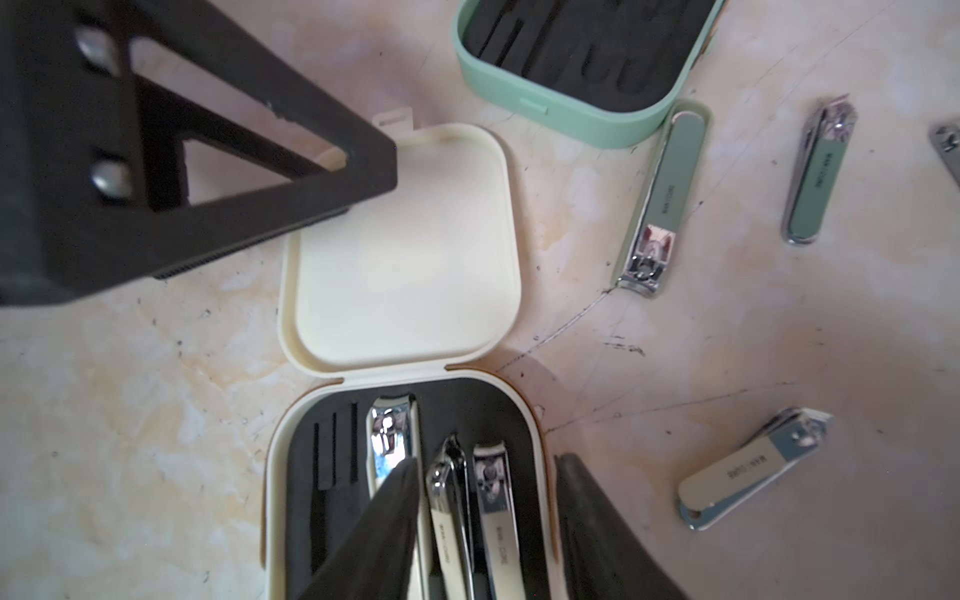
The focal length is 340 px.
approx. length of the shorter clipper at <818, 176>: 6.6 centimetres
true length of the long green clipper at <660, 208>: 8.7 centimetres
